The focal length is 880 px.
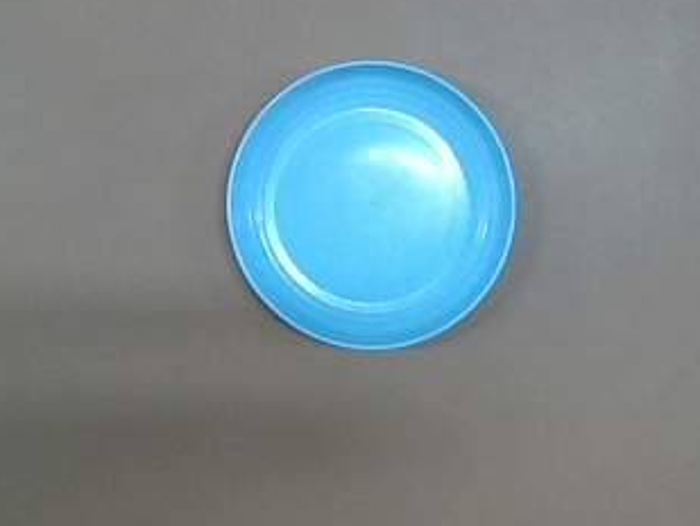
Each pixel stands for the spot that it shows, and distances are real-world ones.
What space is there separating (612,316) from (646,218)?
0.074m

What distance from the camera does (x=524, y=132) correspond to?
2.010 ft

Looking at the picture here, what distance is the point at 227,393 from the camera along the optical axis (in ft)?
2.111

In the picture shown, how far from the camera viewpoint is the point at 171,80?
0.627 meters

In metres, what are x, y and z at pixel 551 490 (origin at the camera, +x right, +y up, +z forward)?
(0.149, -0.167, 0.632)

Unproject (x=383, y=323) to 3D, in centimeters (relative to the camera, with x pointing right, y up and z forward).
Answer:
(2.5, -4.2, 61.6)

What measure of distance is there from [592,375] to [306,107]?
0.278 m

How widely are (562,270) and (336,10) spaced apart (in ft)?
0.797

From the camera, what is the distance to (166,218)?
0.636 meters

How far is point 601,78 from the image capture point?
0.606m

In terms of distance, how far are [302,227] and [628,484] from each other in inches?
11.90

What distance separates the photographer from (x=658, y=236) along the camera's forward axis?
61.2 centimetres

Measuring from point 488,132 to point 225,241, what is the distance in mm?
201

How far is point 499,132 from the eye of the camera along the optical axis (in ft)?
2.015

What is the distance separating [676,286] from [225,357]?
329 millimetres

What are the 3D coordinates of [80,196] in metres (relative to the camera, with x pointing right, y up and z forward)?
(-0.190, 0.047, 0.638)

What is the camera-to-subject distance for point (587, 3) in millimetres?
603

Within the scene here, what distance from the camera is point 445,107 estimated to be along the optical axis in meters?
0.606
